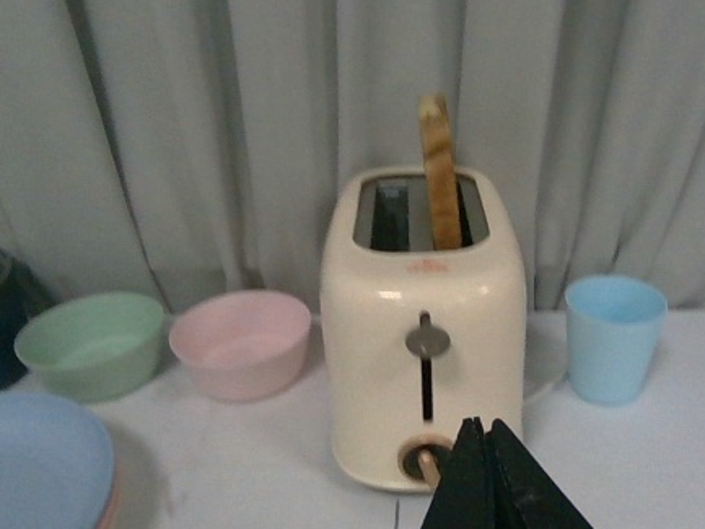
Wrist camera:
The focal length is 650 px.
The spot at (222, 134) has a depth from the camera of twenty-one inches.
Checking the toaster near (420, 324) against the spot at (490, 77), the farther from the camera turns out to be the spot at (490, 77).
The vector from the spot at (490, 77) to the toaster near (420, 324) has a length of nine inches.
